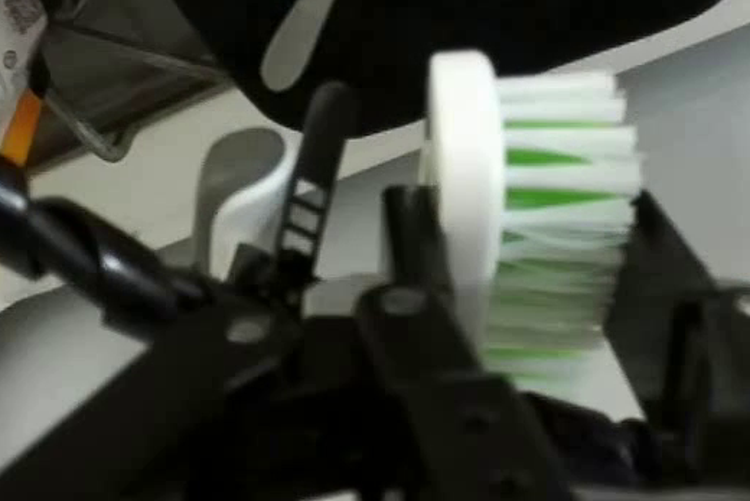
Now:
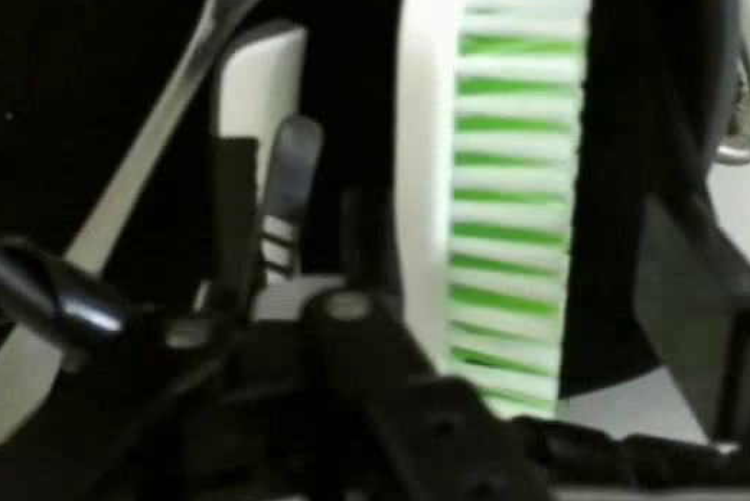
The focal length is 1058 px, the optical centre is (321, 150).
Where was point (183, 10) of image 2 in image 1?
out of view
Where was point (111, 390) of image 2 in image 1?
on the gripper
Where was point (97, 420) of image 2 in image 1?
on the gripper
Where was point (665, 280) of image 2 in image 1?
on the gripper
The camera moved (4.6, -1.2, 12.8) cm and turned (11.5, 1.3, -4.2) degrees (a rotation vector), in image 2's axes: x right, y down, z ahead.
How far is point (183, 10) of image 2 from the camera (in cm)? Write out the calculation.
In image 1: out of view, so can't triangulate
Depth by eye: about 19.5 cm
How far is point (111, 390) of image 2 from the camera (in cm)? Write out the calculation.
In image 1: it moves with the camera, so can't triangulate
Depth by eye: about 10.8 cm
